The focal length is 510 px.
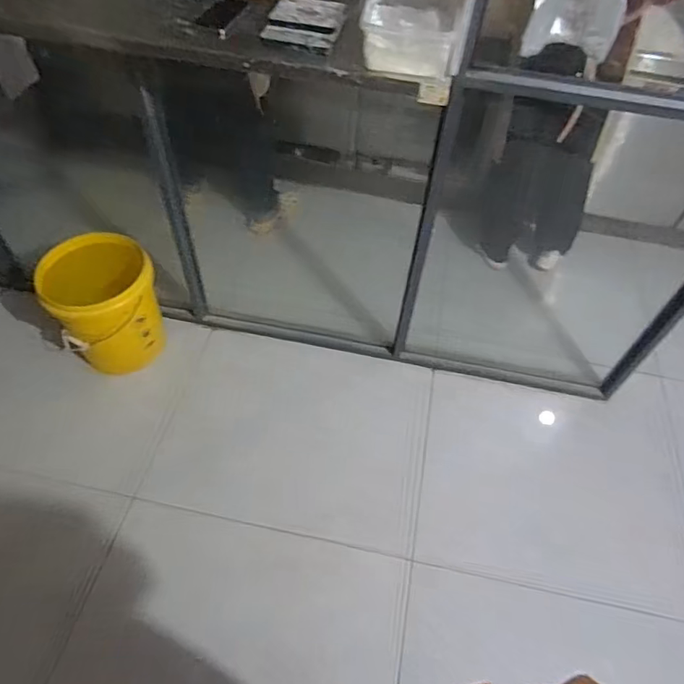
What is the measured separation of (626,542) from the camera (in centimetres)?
145.6

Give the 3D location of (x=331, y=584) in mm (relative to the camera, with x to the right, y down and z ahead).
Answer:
(-28, 644, 1375)

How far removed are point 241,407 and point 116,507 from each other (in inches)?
18.54

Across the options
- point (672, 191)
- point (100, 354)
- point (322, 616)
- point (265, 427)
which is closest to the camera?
point (322, 616)

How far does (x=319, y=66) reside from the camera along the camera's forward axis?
36.80 inches

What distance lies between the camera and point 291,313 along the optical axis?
2.306 metres

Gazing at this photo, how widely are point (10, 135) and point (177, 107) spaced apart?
838mm

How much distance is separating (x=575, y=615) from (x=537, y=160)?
1447mm

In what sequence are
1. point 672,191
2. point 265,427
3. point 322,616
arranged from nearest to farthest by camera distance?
point 322,616
point 265,427
point 672,191

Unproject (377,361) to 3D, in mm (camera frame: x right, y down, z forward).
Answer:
(122, 68, 1770)

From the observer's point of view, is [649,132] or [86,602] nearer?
[86,602]

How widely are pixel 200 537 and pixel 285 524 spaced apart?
26.5 cm

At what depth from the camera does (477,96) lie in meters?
2.060

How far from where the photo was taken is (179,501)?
5.022 ft

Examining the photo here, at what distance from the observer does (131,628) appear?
1.359 meters

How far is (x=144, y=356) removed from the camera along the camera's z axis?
176.9cm

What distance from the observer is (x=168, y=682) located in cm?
130.3

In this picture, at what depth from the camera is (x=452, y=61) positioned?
35.61 inches

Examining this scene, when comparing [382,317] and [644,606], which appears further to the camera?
[382,317]

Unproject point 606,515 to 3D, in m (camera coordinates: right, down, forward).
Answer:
(0.779, 0.510, 1.504)

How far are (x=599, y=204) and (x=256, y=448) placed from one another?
1.883m

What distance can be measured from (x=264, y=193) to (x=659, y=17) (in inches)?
61.66

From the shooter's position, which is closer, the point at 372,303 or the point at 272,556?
the point at 272,556
